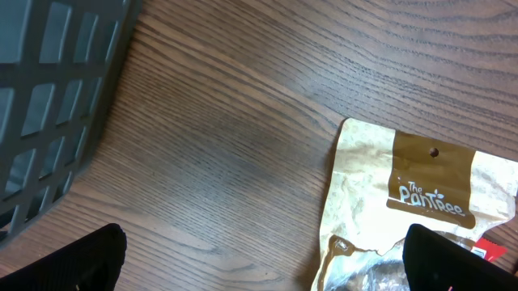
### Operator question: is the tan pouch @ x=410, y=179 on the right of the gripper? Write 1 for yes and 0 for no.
1

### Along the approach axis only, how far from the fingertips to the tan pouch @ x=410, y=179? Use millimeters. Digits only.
103

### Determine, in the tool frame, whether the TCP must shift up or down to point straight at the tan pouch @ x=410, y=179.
down

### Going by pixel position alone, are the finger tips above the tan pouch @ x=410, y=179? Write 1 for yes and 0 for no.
0

